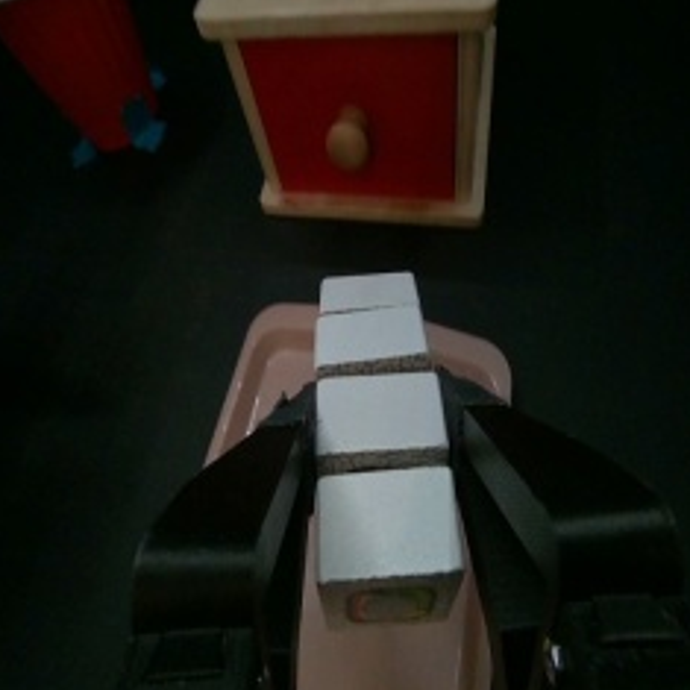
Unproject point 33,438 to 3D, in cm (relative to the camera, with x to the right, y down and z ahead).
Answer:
(-19.5, 4.4, 29.2)

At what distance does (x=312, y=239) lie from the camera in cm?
31.2

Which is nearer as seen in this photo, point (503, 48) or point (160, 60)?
point (503, 48)

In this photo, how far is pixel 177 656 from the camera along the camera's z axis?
0.228 ft

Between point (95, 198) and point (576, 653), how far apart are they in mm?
408

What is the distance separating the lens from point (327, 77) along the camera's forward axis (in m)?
0.245

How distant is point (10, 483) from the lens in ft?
0.925

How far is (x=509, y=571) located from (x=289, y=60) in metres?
0.215

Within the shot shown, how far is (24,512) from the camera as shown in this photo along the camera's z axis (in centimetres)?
27.1

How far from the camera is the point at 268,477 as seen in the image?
9.0 centimetres

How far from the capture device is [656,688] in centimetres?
6.3

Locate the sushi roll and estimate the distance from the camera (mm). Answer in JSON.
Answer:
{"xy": [377, 453], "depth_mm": 118}

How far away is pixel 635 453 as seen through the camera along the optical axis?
21.6 cm

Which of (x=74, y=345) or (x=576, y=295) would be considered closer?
(x=576, y=295)

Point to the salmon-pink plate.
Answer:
[262,409]

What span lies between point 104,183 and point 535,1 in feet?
1.220

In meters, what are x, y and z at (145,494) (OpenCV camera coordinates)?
(-0.111, 0.062, 0.259)

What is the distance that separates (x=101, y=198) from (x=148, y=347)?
0.135m

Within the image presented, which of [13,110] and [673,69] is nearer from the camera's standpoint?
[673,69]
